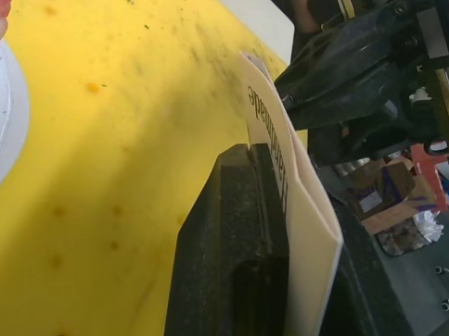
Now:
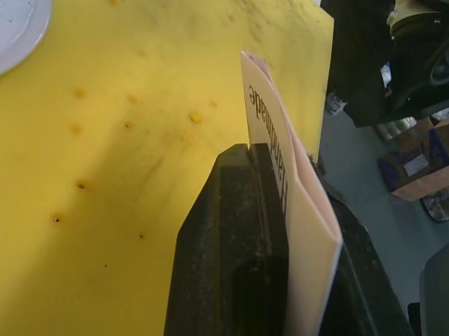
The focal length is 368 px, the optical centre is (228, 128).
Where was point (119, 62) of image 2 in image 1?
[101, 165]
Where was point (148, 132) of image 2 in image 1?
[136, 250]
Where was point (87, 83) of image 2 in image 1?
[67, 198]
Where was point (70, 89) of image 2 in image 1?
[48, 209]
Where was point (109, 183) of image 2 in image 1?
[95, 329]
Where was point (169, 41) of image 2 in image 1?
[153, 129]
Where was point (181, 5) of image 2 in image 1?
[163, 84]
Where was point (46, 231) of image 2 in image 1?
out of view
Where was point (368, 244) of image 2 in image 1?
on the gripper
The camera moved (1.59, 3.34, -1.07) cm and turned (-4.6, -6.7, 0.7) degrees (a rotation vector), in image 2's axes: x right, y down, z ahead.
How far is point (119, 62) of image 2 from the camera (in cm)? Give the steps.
Same point in image 1: (101, 165)
Lens distortion: small
Without the rotation = (101, 165) rotated by (4.6, 6.7, -0.7) degrees = (148, 136)
Disparity in y = 136 − 62 = 74 px
Pixels from centre = 136 − 128 = 8 px
Depth = (focal length × move down − pixels from centre × move ahead) / disparity = (368 × 3.34 − 8 × (-1.07)) / 74 = (1229.12 − (-8.56)) / 74 = 1237.68 / 74 = 16.7 cm
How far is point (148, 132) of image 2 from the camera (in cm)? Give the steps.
Same point in image 1: (136, 250)
Lens distortion: small
Without the rotation = (136, 250) rotated by (4.6, 6.7, -0.7) degrees = (183, 217)
Disparity in y = 217 − 132 = 85 px
Pixels from centre = 217 − 128 = 89 px
Depth = (focal length × move down − pixels from centre × move ahead) / disparity = (368 × 3.34 − 89 × (-1.07)) / 85 = (1229.12 − (-95.23)) / 85 = 1324.35 / 85 = 15.6 cm
